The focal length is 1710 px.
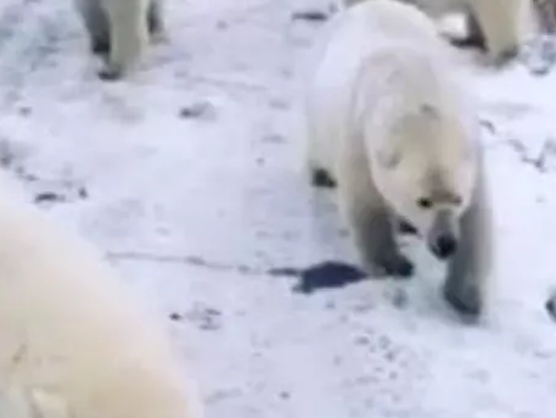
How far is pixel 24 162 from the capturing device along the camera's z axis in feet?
22.8

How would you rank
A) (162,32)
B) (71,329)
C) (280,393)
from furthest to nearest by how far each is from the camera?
(162,32) > (280,393) > (71,329)

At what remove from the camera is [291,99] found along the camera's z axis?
777 cm

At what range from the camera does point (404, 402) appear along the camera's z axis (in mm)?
4921

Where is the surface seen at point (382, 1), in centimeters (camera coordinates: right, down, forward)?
(40, -79, 654)

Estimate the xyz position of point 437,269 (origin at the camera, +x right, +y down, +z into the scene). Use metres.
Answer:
(0.54, 0.21, 5.80)

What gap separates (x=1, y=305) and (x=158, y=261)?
239 centimetres

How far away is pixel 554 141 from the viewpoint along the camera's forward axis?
7.12m

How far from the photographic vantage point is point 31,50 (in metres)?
8.60

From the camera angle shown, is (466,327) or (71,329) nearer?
(71,329)

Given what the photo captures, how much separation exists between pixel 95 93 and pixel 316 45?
154cm

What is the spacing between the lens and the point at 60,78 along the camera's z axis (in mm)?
8081

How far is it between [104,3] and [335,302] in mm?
3090

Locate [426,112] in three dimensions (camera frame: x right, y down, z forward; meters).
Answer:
(0.46, -0.30, 5.27)

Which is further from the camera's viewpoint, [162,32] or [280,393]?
[162,32]

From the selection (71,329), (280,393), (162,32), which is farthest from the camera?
(162,32)

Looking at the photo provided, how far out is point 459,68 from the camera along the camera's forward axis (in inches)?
324

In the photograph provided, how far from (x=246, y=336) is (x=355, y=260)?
71cm

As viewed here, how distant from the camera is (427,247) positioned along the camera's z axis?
5.45m

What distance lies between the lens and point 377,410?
4.87m

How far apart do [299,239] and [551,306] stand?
2064 mm

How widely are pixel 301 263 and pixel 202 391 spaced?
3.47ft
